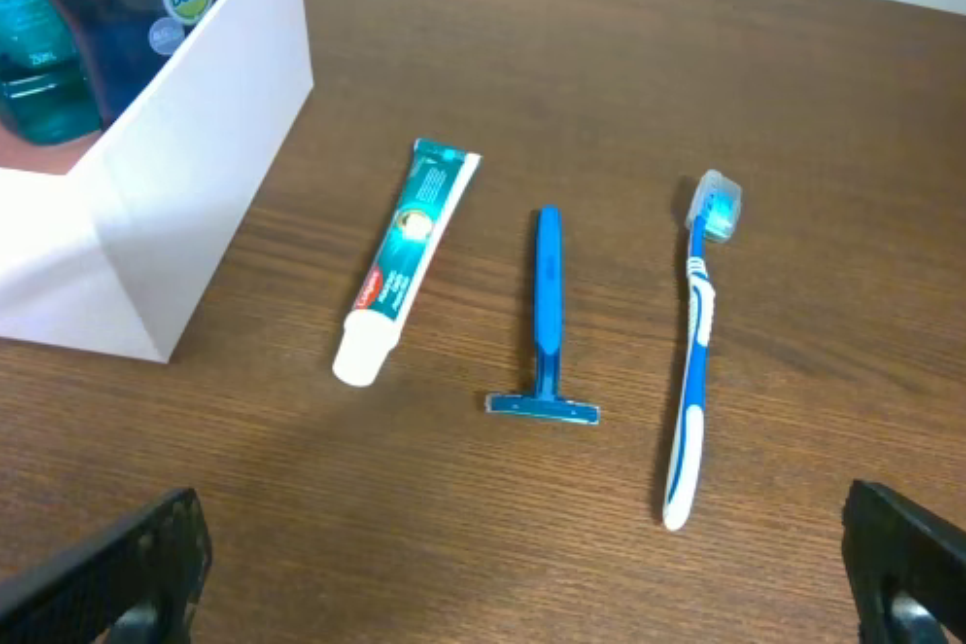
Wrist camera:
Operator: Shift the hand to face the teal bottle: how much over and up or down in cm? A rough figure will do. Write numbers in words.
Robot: Left by twenty-one centimetres, up by seven centimetres
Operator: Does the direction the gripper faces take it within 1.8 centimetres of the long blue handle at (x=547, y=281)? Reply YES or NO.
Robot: NO
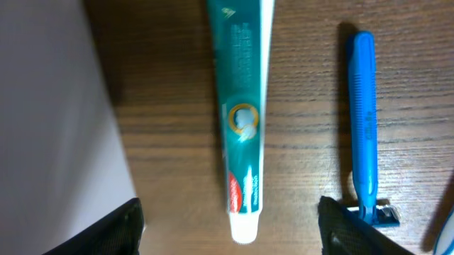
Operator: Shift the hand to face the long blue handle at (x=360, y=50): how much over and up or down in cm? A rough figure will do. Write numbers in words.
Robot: Right by seven centimetres, up by six centimetres
